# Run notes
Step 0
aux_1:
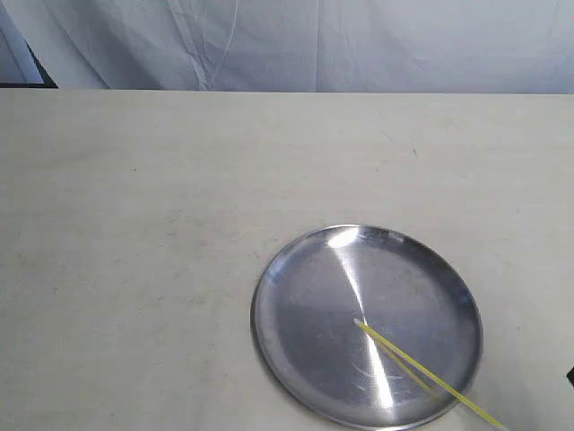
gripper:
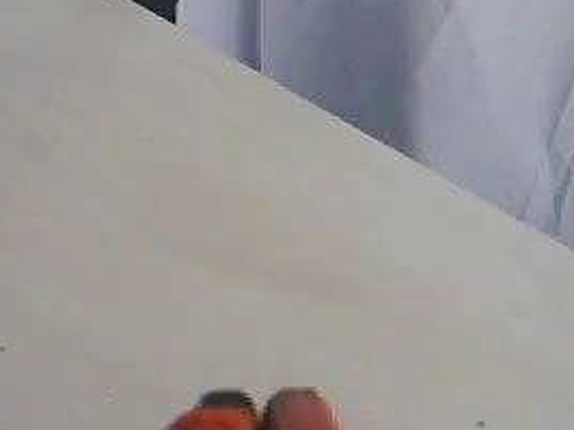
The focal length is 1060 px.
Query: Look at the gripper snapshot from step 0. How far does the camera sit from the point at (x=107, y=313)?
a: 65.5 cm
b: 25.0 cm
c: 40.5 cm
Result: c
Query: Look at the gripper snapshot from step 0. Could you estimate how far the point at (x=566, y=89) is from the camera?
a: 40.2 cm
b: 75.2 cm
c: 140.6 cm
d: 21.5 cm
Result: b
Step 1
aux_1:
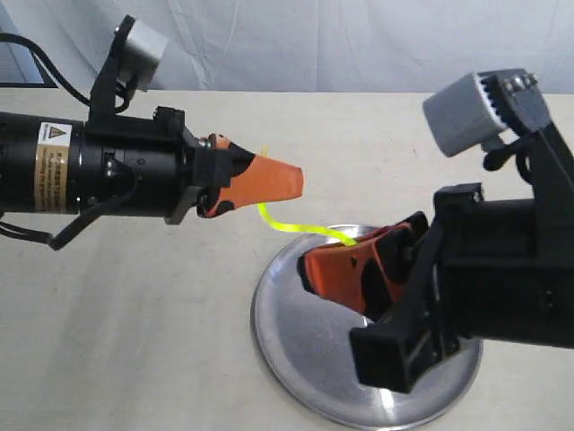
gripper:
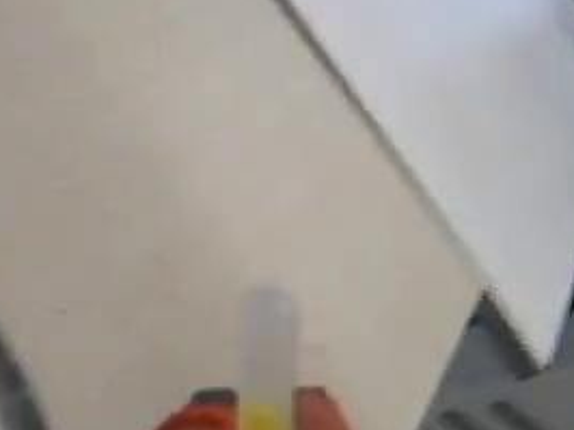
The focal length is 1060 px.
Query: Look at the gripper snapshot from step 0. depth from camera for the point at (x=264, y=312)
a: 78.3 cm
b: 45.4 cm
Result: b
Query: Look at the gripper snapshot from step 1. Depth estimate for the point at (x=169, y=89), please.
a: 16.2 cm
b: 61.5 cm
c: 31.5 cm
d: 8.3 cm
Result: b
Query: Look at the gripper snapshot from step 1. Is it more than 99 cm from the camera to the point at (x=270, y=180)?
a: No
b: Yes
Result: a
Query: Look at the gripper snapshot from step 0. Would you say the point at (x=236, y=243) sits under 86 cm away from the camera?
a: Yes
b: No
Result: a
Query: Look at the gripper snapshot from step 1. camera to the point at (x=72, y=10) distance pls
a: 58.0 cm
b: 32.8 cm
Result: a
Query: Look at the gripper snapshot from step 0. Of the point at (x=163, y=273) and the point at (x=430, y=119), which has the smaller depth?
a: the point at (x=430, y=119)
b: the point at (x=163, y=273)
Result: b
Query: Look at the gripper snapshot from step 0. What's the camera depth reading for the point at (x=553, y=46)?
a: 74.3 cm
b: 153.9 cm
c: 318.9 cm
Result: a
